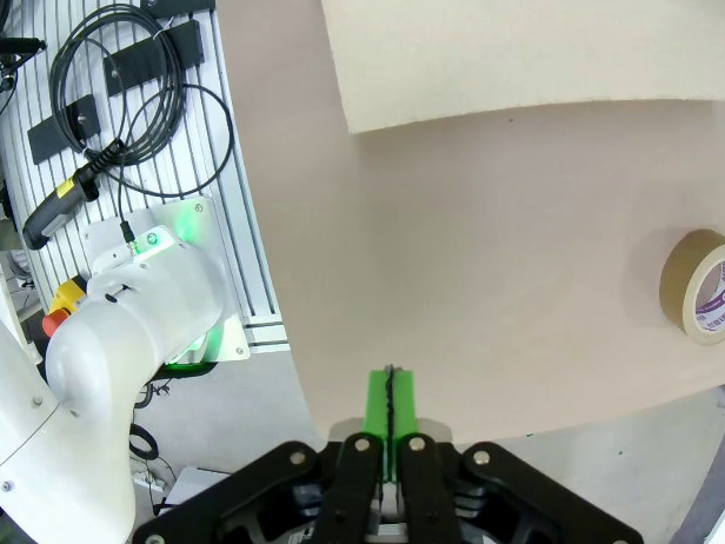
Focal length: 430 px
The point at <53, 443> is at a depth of 24.4 centimeters.
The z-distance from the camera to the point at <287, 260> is 38.5 centimeters.
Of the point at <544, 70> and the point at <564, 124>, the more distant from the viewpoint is the point at <564, 124>.
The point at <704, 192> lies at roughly 31.9 centimeters from the camera.
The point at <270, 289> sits 56.2 centimeters from the camera.
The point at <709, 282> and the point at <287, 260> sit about 45.1 centimeters from each other.
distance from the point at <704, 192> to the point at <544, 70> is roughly 26.6 centimeters
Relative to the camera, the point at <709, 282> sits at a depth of 34.8 centimeters.
